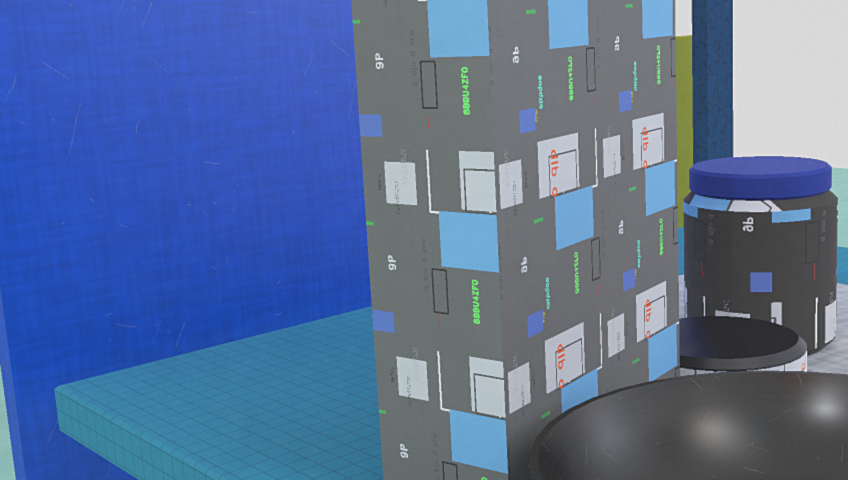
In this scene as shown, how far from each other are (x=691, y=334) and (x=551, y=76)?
0.681 ft

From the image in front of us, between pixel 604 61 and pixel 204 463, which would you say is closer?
pixel 604 61

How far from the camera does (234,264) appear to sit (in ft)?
2.59

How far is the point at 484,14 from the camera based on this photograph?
15.44 inches

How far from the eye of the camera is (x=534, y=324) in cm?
43.2

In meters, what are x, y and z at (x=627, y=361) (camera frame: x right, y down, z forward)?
(0.090, 0.054, 0.497)

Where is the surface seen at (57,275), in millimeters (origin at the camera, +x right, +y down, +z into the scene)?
(-230, 22, 708)

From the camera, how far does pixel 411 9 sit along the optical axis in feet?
1.35

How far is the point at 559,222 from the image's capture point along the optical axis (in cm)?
44.1

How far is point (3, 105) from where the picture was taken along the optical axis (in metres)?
0.67

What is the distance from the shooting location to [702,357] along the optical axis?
54.1 cm

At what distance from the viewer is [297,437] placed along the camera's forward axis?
0.56m

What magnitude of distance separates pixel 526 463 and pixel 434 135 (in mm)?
131

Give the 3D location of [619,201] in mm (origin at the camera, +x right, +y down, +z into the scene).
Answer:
(83, -16, 480)

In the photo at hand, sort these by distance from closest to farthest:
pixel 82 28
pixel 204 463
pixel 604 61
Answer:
1. pixel 604 61
2. pixel 204 463
3. pixel 82 28

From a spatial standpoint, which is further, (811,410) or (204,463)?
(204,463)

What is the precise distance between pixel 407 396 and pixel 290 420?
0.520ft

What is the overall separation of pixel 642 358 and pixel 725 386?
1.92 inches

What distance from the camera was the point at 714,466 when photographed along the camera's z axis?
45.5cm

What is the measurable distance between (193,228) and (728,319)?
0.36 meters

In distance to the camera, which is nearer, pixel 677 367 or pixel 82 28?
pixel 677 367

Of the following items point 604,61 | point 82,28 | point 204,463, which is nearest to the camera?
point 604,61

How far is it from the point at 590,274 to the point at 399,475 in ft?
0.37
